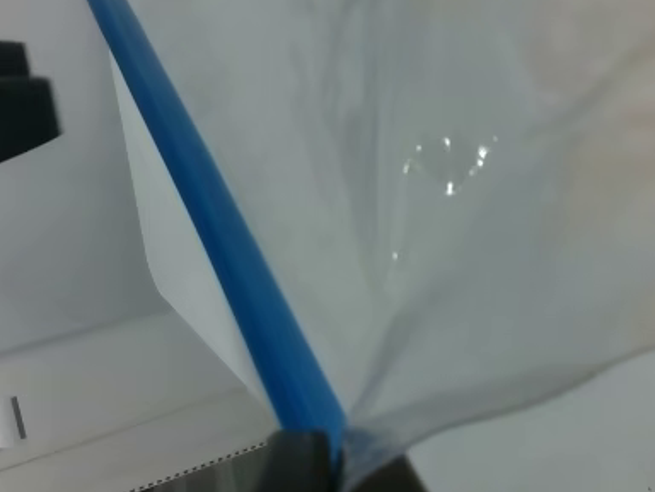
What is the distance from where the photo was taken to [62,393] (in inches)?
49.38

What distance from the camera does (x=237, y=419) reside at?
1.366 meters

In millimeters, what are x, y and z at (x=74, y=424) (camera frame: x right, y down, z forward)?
(-316, 222, 1278)

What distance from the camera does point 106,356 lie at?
124.5 cm

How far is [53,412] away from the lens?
1262mm

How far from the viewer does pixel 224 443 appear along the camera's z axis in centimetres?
137.6

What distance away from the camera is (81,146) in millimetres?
863

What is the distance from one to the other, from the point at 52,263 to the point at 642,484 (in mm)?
742

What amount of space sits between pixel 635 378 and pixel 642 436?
0.015 m

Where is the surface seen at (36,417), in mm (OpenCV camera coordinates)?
(-357, 211, 1258)

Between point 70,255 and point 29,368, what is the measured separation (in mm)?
350

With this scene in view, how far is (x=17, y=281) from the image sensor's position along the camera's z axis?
3.030 feet

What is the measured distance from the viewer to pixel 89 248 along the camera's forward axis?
93.2 centimetres

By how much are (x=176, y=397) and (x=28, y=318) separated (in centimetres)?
38.7

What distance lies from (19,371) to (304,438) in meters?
1.178

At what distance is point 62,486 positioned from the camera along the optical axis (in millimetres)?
1313

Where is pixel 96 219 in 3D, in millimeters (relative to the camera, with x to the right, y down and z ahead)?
(-207, -24, 912)

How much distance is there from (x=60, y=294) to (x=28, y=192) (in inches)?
4.88
